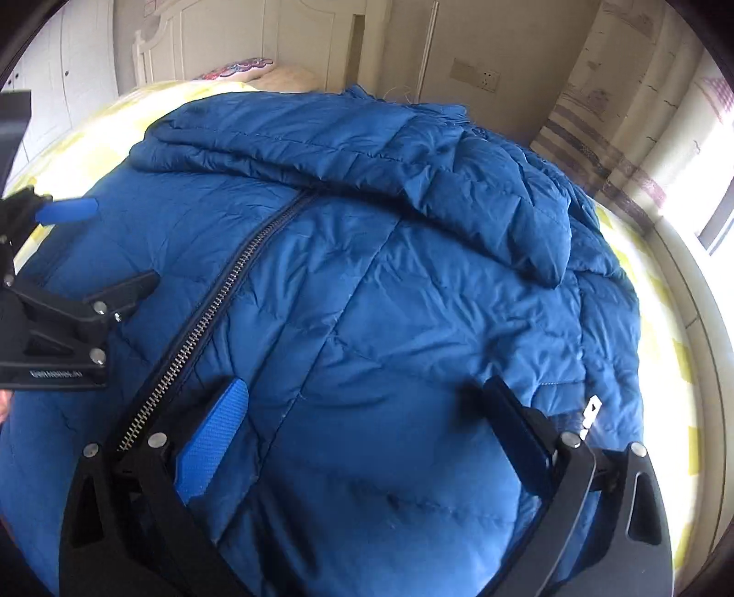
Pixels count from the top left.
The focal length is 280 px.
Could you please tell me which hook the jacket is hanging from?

It isn't hanging; it's lying on a bed.

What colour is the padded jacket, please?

Blue

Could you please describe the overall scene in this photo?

A blue padded jacket is spread out on a bed with yellow and white bedding, with its upper part folded over. Black gripper parts with blue pads reach in from the left and the bottom of the view. Behind the bed are a pale headboard and a wall socket, with a patterned curtain beside a bright window on the right.

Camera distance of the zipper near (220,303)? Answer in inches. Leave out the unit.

4.6

